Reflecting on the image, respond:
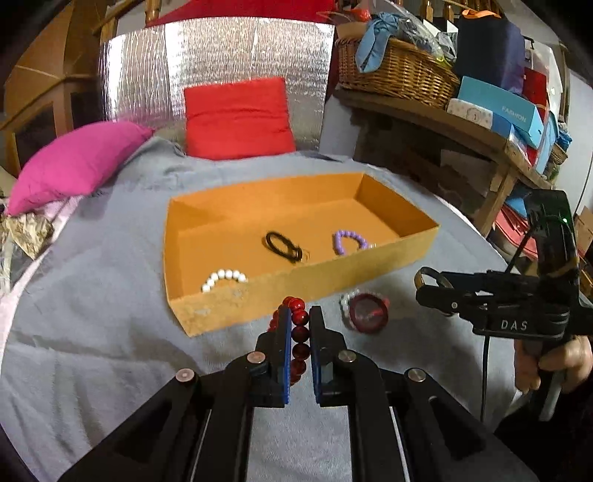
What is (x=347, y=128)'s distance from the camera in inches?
40.12

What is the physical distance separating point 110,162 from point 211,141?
0.401m

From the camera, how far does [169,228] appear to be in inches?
10.54

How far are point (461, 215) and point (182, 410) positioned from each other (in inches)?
27.33

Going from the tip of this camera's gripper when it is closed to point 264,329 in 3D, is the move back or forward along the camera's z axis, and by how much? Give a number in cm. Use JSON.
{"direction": "forward", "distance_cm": 9.6}

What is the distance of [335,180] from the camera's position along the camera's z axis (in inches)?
16.09

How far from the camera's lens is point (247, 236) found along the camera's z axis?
336mm

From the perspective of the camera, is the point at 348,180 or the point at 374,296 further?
the point at 348,180

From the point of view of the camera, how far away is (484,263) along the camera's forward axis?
34.9cm

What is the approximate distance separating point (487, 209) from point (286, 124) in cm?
77.6

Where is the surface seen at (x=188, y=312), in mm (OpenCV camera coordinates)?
(-98, 52, 185)

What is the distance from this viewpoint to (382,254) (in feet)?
0.857

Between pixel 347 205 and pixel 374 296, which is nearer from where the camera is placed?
pixel 374 296

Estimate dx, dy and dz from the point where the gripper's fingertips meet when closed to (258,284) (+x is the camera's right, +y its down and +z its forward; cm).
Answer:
(-3.4, -0.7, 7.1)

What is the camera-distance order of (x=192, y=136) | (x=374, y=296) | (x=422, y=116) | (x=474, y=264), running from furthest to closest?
(x=192, y=136)
(x=422, y=116)
(x=474, y=264)
(x=374, y=296)

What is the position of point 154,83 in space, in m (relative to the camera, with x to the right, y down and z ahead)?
(-0.569, -0.683, 0.579)

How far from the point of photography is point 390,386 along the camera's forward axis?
64 millimetres

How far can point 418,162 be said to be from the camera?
84.6 cm

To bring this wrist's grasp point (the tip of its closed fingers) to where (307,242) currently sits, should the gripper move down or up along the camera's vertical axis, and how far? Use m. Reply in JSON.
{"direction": "up", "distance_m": 0.052}

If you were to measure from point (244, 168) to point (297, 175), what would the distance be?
0.470ft

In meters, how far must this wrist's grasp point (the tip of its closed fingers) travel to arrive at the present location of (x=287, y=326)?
0.027

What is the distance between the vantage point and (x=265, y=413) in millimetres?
161

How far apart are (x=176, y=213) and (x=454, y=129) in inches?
26.13

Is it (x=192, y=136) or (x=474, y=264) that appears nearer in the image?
(x=474, y=264)

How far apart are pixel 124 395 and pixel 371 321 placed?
0.277m

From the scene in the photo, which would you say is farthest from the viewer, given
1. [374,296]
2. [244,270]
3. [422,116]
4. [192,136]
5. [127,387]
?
[192,136]

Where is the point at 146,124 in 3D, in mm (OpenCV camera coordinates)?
(-628, -548, 685)
